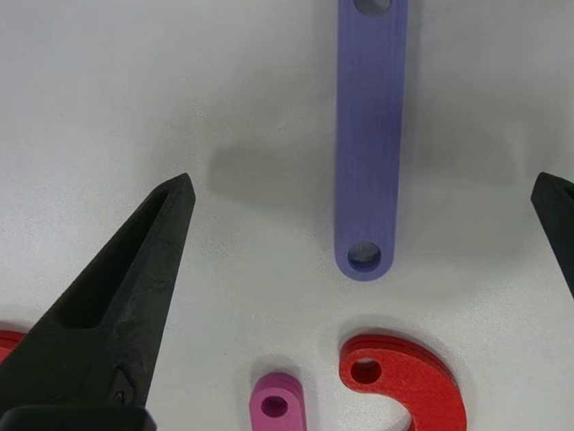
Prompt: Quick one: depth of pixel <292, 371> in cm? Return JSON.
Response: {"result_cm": 15.3}

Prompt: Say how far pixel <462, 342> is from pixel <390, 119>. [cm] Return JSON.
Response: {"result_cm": 8.0}

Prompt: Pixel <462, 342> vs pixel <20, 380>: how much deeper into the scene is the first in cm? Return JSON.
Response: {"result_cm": 7.3}

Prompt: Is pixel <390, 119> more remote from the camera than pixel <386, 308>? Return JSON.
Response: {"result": false}

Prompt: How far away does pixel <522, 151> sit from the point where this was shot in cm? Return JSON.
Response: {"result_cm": 12.2}

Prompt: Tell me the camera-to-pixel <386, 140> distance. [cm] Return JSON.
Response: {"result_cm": 11.9}

